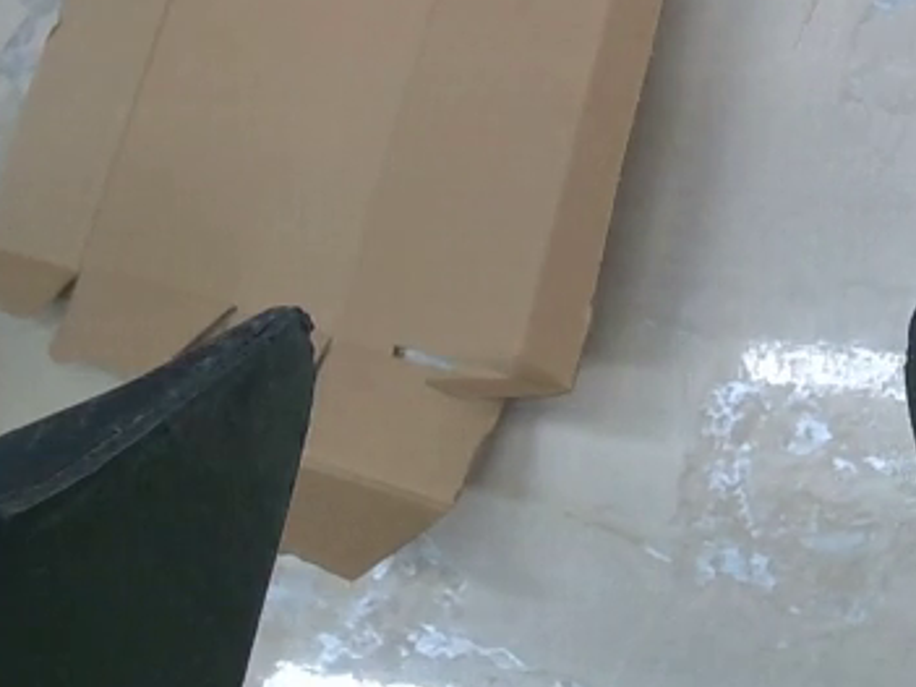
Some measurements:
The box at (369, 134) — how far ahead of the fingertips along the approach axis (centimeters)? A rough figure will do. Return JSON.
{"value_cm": 23}
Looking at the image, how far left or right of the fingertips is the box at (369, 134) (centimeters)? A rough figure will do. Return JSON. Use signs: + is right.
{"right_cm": -11}
